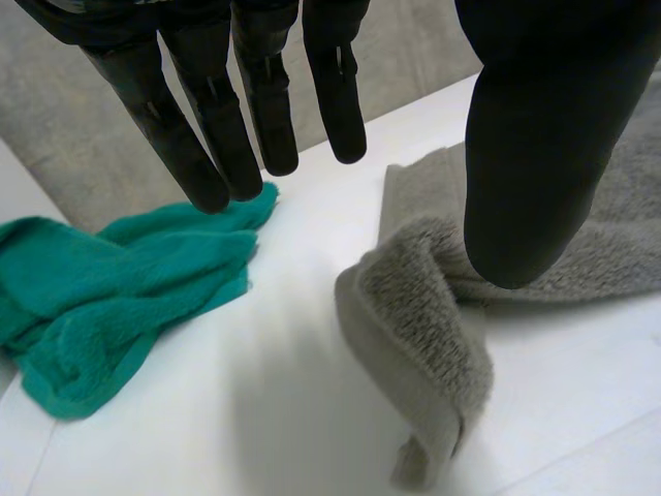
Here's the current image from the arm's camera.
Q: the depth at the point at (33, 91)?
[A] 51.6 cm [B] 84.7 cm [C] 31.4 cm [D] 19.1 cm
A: [A]
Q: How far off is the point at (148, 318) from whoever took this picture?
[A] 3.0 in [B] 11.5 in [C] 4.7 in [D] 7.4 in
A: [B]
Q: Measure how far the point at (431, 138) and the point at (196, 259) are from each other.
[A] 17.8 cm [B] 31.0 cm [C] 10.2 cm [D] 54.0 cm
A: [B]
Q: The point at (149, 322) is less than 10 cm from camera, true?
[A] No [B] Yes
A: [A]
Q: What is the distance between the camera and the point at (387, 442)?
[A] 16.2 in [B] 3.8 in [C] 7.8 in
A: [C]
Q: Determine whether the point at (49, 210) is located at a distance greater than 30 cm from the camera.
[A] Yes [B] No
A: [A]
